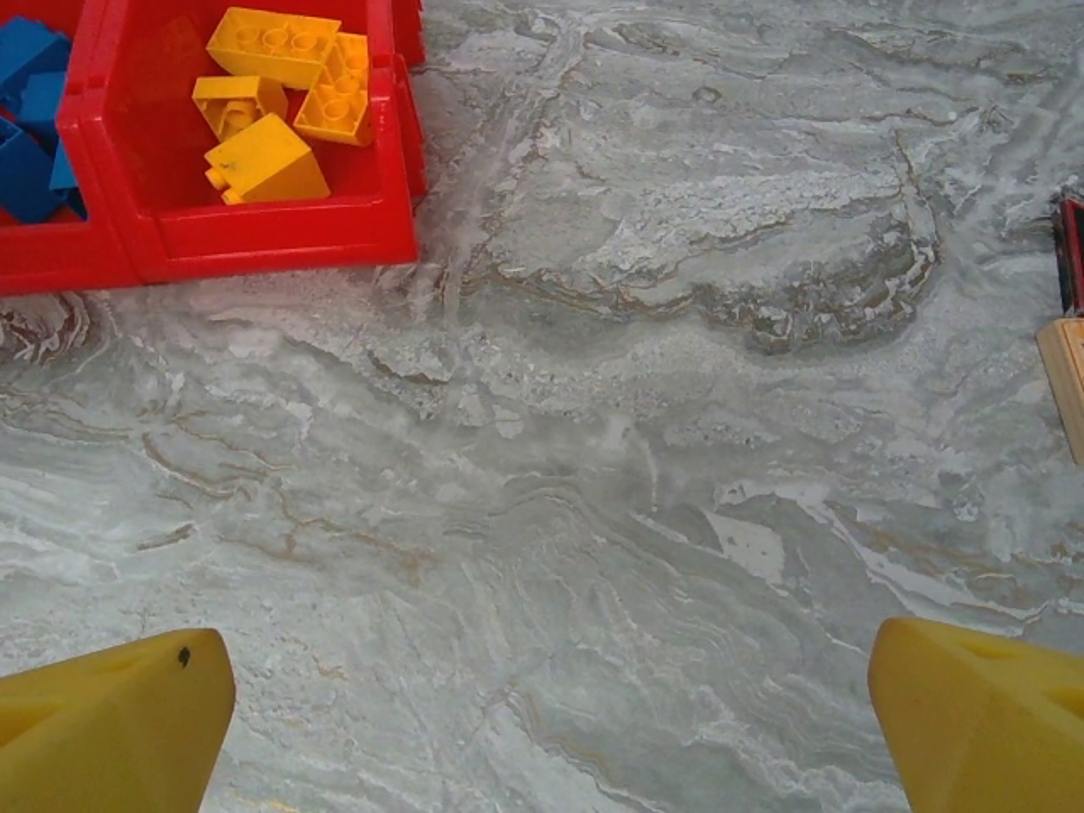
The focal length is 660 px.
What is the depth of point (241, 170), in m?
0.295
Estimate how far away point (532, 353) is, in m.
0.295
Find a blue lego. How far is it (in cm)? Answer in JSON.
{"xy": [43, 92], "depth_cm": 31.8}
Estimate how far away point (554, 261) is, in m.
0.312
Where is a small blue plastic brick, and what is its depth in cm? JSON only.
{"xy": [31, 49], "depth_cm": 32.9}
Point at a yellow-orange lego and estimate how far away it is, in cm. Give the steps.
Pixel: (283, 49)
Opposite edges: (211, 40), (327, 56)
Span in the image = √((327 - 211)² + (56 - 40)²) = 117 px
True span ≈ 6.0 cm
Distance = focal length × true span / span in the image = 660 × 6.0 / 117 = 33.8 cm
